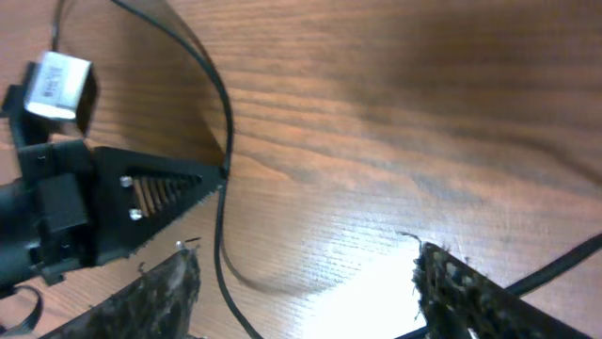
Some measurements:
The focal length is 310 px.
Looking through the camera, the point at (93, 260) is about 16.5 cm away.
The vector from the point at (93, 260) to the point at (435, 17) has a length of 22.9 cm.
The point at (108, 21) appears at a camera distance of 28.7 cm.
The z-distance from the camera to the point at (55, 94) is 17.6 cm.
In the real scene, the point at (108, 21) and the point at (417, 98) are separated by 29.1 cm, point to point.
The depth of the point at (417, 98) is 17.1 cm.
